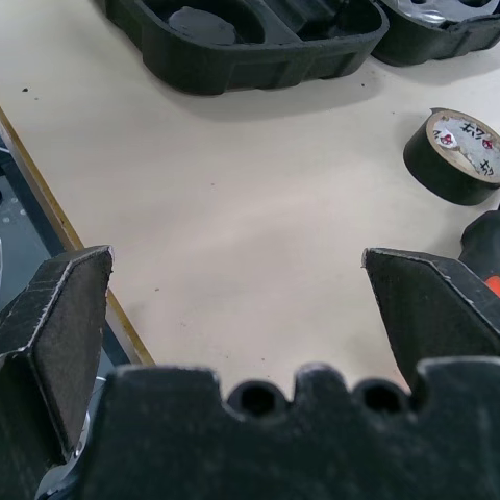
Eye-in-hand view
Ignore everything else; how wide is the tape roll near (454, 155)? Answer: 4.9 cm
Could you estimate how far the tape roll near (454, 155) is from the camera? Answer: 20.8 cm
